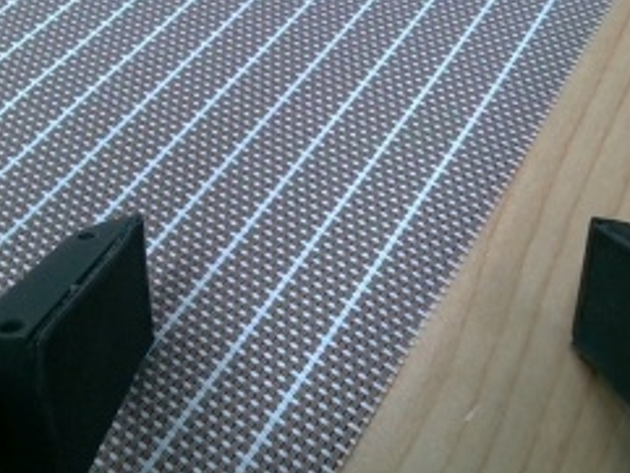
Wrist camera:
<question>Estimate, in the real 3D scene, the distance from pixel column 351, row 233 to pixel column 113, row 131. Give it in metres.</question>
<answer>0.057 metres</answer>
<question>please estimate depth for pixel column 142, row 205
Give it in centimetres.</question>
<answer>11.5 centimetres</answer>
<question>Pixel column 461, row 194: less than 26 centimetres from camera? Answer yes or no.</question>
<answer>yes</answer>
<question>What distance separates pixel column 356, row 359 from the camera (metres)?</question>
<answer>0.100 metres</answer>
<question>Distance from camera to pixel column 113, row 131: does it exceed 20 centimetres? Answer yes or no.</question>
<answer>no</answer>
